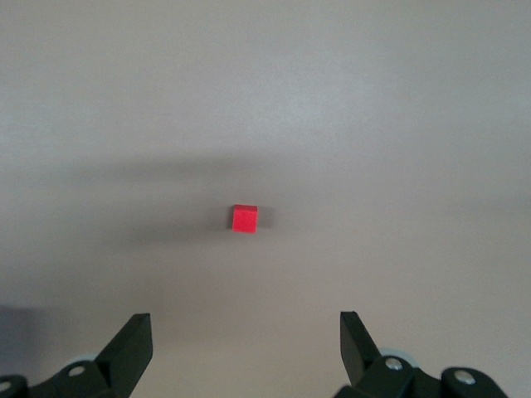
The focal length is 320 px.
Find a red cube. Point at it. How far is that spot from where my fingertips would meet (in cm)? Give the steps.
Where the fingertips would meet: pixel (246, 317), depth ≈ 16.4 cm
Red cube: pixel (246, 215), depth ≈ 48.6 cm
Forward = object depth - fingertip depth = 48.6 - 16.4 = 32.2 cm
Right of the fingertips ≈ -2.2 cm
Down from the fingertips ≈ -3.7 cm
Distance = √(forward² + right² + down²) = √(32.2² + (-2.2)² + (-3.7)²) = 32.5 cm
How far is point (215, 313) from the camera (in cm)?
55.3
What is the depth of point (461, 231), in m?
0.543
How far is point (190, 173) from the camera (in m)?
0.502
